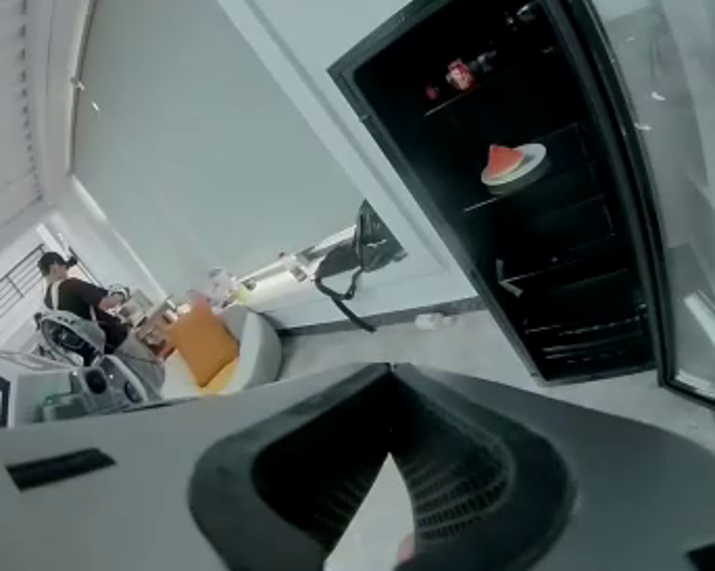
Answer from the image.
Question: Estimate the extra distance from the camera to the surface at (417, 149) compared with the surface at (666, 140). Report lengths in millimeters. Don't use digits.
Answer: Two hundred seventy-three millimetres.

Question: Estimate the extra distance from the camera to the plate at (515, 163) compared with the surface at (655, 234). Report lengths in millimeters. Don't use digits.
Answer: One hundred seventy-six millimetres.

Question: Estimate the extra distance from the camera to the surface at (678, 305) compared with the surface at (630, 176). Report lengths in millimeters. Don't use digits.
Answer: One hundred twenty-seven millimetres.

Question: Estimate the extra distance from the camera to the surface at (530, 163) compared with the surface at (632, 163). Report lengths in millimeters. Don't use digits.
Answer: Two hundred twenty-three millimetres.

Question: Measure how far the surface at (666, 140) and the plate at (515, 163) are from each other. Report lengths in millimeters. Don't use digits.
Answer: Three hundred three millimetres.

Question: Measure the surface at (655, 234) to the surface at (632, 163), straight line. Report lengths in millimeters. Don't use digits.
Answer: One hundred fifty-one millimetres.

